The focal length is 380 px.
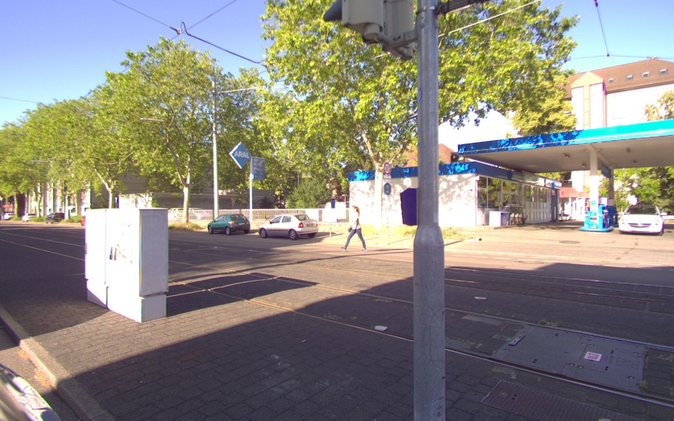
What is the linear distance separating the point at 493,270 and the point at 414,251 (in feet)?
19.4

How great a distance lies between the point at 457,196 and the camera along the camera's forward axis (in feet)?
77.5

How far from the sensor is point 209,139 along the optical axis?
36.6m

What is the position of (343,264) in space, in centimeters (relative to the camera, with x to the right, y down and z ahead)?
(17, 133, 964)

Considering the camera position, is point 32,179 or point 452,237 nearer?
point 452,237

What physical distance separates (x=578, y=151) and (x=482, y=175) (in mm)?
5342

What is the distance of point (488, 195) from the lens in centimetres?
2468

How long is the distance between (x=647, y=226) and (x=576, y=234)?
3.23 m

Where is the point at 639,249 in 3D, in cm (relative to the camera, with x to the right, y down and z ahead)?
(1064, 133, 1365)

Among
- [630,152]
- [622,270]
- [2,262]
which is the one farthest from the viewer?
[630,152]

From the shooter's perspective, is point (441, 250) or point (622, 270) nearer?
point (622, 270)

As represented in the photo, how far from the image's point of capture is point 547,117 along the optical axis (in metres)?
51.7

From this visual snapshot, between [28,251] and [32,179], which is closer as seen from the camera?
[28,251]

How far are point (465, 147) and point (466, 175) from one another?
64.2 inches

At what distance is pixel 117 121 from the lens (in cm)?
2673

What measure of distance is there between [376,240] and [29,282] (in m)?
14.6

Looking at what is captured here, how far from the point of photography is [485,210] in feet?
79.6

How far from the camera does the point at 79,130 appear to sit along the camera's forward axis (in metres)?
37.2

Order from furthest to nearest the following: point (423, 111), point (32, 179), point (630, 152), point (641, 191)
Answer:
1. point (32, 179)
2. point (641, 191)
3. point (630, 152)
4. point (423, 111)

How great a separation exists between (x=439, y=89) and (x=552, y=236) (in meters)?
19.0

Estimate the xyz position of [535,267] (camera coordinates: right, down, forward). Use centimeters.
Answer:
(489, 135, 951)

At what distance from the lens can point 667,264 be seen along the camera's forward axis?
10.9 m

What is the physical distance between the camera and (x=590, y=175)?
50.1 meters
